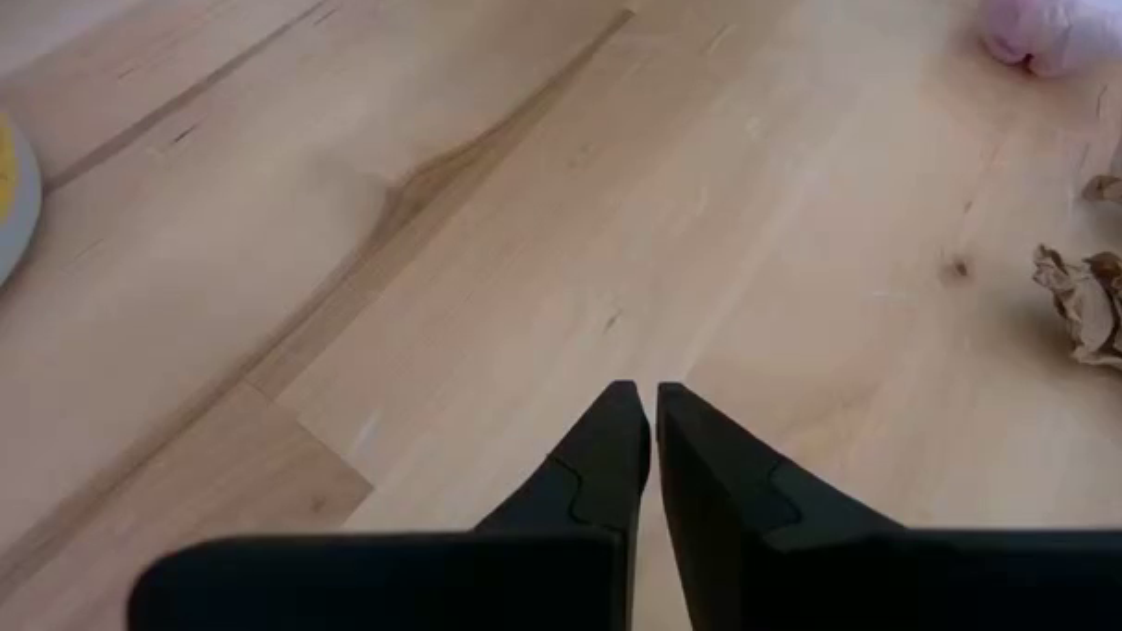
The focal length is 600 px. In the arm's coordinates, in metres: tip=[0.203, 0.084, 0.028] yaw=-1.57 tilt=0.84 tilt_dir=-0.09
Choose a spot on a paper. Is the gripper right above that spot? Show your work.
Paper: at (1117, 296)
Spot straight below the gripper: (622, 461)
Error right in the image ≈ 0.131 m
Error up in the image ≈ 0.041 m
Image right, in the arm's axes = (cos(yaw), sin(yaw)) = (cos(-1.57), sin(-1.57)) = (0.001, -1.000)
Image up, in the arm's axes = (-sin(yaw), cos(yaw)) = (1.000, 0.001)
Move = error right · image right + error up · image up = 0.131 · (0.001, -1.000) + 0.041 · (1.000, 0.001) = (0.041, -0.131) m
Goal = tip + move = (0.203, 0.084) + (0.041, -0.131) = (0.244, -0.047) m
Distance to move = √(0.041² + (-0.131)²) = 0.137 m
Lined up (within 0.02 m)? 0.137 ≥ 0.02, so no
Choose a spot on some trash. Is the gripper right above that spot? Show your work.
Trash: at (1063, 13)
Spot straight below the gripper: (622, 461)
Error right in the image ≈ 0.149 m
Error up in the image ≈ 0.145 m
Image right, in the arm's axes = (cos(yaw), sin(yaw)) = (cos(-1.57), sin(-1.57)) = (0.001, -1.000)
Image up, in the arm's axes = (-sin(yaw), cos(yaw)) = (1.000, 0.001)
Move = error right · image right + error up · image up = 0.149 · (0.001, -1.000) + 0.145 · (1.000, 0.001) = (0.145, -0.149) m
Goal = tip + move = (0.203, 0.084) + (0.145, -0.149) = (0.348, -0.065) m
Distance to move = √(0.145² + (-0.149)²) = 0.208 m
Lined up (within 0.02 m)? 0.208 ≥ 0.02, so no
